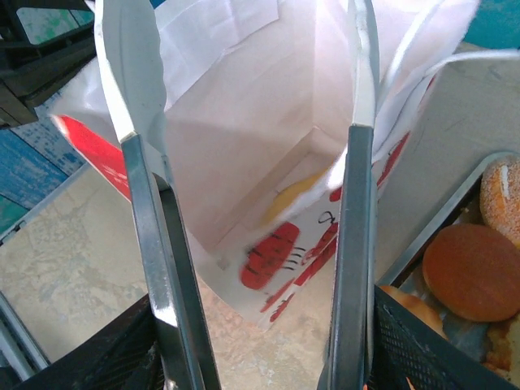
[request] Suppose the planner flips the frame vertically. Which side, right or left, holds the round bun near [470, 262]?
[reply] Right.
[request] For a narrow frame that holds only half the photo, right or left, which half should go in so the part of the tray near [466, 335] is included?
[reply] Right.
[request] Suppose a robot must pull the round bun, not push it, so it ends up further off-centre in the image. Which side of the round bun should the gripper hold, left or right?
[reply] Right.
